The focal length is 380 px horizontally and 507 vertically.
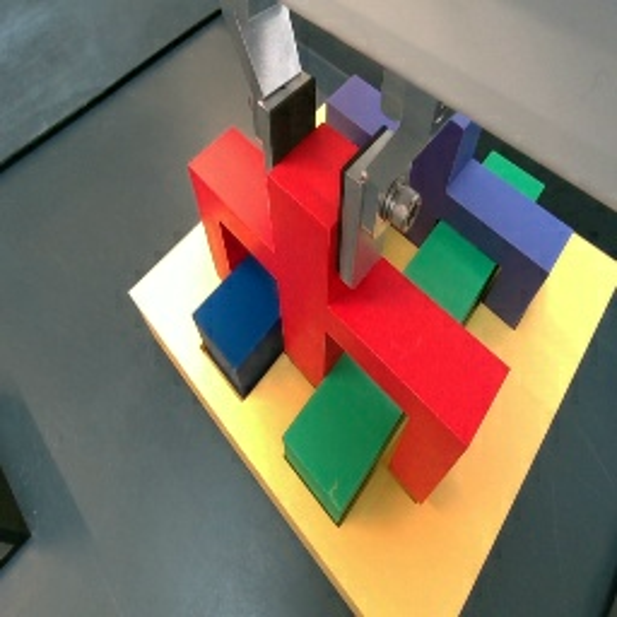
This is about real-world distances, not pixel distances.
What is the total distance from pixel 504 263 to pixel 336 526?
0.14 meters

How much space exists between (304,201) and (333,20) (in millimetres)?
55

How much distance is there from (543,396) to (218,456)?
8.03 inches

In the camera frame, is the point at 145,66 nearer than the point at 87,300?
No

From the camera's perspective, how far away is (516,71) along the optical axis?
0.06 meters

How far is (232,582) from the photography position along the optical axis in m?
0.23

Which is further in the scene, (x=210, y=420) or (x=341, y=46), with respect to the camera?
(x=341, y=46)

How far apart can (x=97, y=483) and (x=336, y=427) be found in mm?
178

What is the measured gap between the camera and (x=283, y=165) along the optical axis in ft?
0.47

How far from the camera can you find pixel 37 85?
38.3cm

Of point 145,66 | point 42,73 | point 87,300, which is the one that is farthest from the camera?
point 145,66

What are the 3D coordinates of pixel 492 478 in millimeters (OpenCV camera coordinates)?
(100, 67, 195)

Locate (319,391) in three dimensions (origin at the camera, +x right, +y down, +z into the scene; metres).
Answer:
(0.009, 0.031, 0.188)

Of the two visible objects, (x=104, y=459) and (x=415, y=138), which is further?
(x=104, y=459)

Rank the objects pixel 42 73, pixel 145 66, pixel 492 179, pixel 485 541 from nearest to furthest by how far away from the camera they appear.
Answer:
pixel 485 541 < pixel 492 179 < pixel 42 73 < pixel 145 66

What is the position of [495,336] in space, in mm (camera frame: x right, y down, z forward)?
(118, 13, 227)

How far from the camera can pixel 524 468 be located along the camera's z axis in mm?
197

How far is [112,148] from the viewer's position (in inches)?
15.02

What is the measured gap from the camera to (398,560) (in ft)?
0.59

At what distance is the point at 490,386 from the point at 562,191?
0.816ft

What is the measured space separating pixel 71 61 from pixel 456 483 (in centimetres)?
46.7

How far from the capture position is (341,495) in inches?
6.60

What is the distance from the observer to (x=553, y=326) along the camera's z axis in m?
0.23
